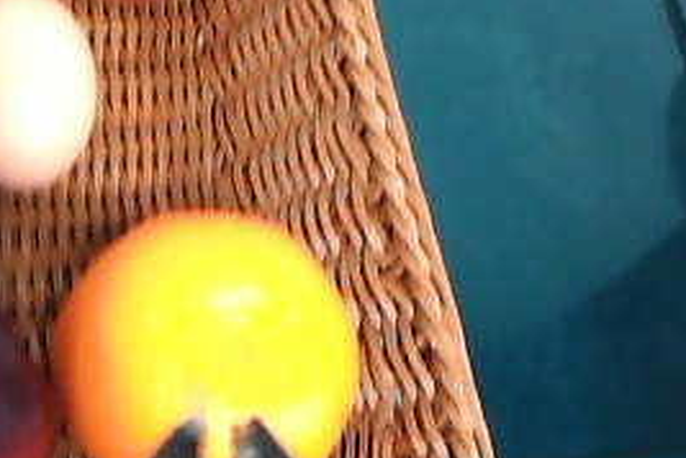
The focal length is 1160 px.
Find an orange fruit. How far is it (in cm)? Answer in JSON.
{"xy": [206, 317], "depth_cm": 27.5}
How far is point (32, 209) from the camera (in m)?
0.34
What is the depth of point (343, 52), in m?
0.34
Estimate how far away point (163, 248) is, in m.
0.29
